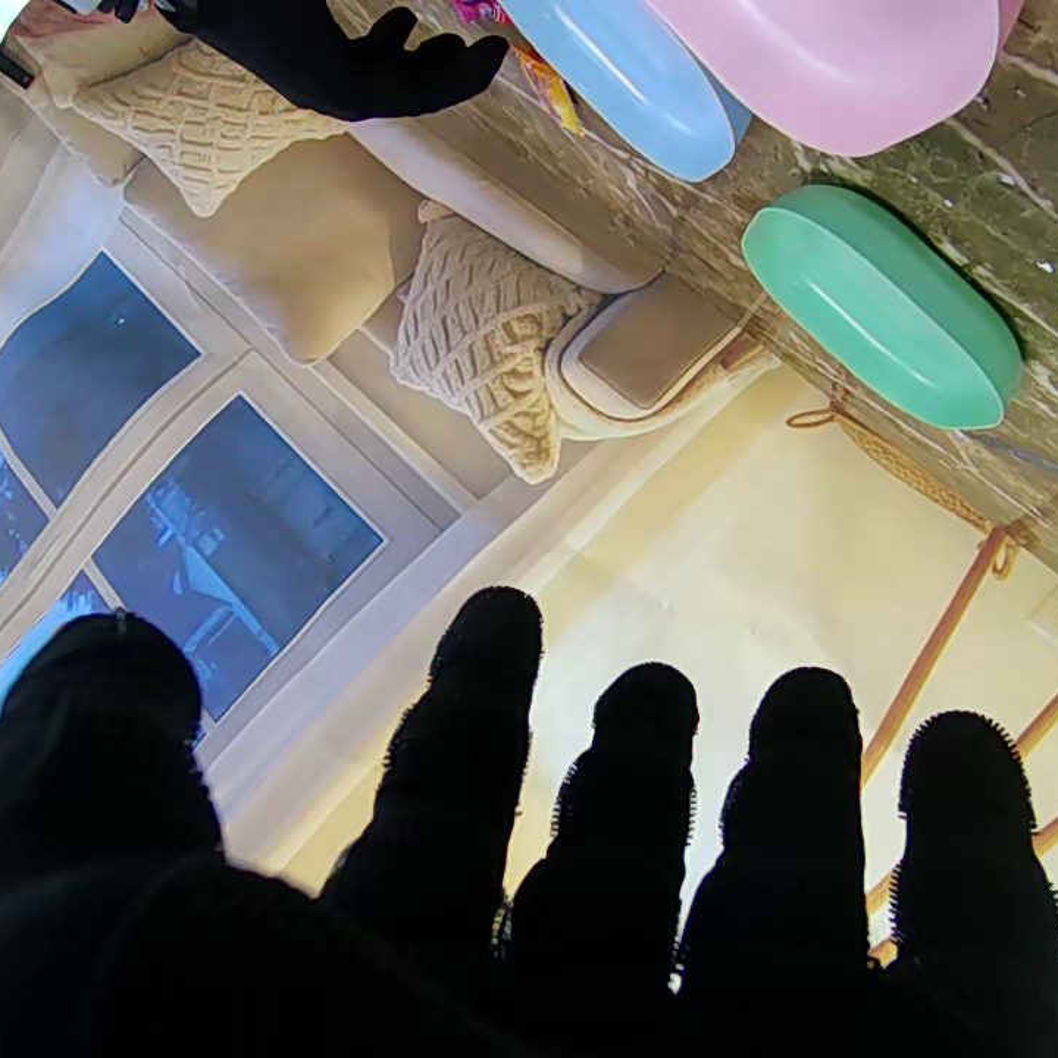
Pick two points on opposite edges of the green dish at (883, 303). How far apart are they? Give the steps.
Physical span ≈ 12.2 cm
Edges: (776, 203), (1003, 414)
Span in pixels = √((1003 - 776)² + (414 - 203)²) = 310 px
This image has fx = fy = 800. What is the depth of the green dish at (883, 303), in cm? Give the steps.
Depth = focal length × physical span / span in pixels = 800 × 12.2 / 310 = 31.5 cm
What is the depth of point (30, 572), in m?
0.774
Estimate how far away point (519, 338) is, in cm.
67.6
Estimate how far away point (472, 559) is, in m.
0.624
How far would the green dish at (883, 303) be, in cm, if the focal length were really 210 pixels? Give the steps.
Depth = focal length × physical span / span in pixels = 210 × 12.2 / 310 = 8.3 cm
